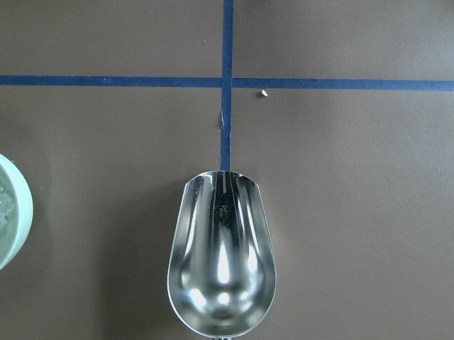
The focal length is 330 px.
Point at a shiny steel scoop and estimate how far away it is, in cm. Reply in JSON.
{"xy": [221, 275], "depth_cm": 30.6}
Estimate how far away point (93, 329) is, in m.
0.333
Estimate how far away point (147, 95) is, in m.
0.332
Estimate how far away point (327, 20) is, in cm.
33.2
